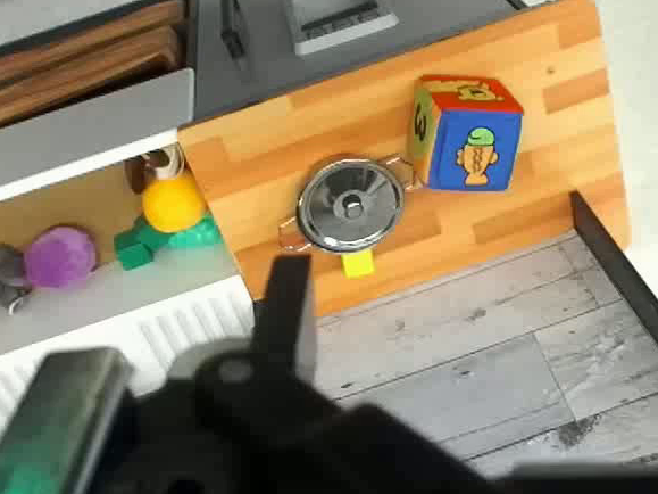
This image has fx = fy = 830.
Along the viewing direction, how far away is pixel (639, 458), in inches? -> Approximately 24.0 inches.
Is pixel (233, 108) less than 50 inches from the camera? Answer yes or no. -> Yes
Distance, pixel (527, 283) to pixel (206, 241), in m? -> It comes to 0.341 metres.
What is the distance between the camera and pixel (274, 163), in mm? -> It's 781 millimetres away.
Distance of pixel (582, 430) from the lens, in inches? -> It's roughly 25.4 inches from the lens.
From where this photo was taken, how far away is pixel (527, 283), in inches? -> I'd say 31.5 inches.
